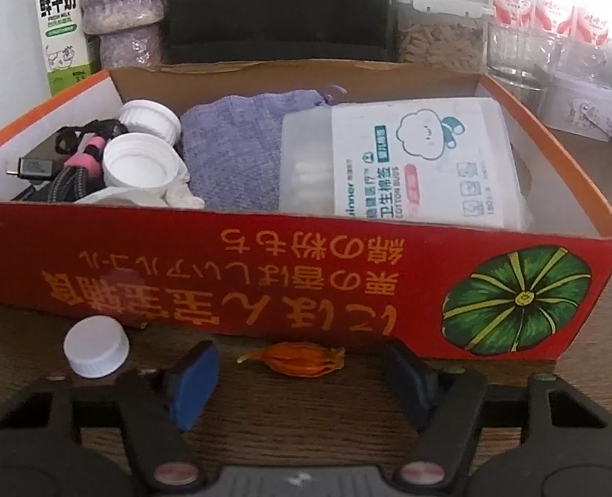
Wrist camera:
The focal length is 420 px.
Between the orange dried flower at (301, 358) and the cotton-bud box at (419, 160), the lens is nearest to the cotton-bud box.
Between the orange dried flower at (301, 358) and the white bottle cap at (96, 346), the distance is 3.5 in.
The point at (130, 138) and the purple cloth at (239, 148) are 2.4 in apart.
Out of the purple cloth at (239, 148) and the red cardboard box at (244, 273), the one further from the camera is the purple cloth.
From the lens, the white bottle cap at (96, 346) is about 6.3 in away.
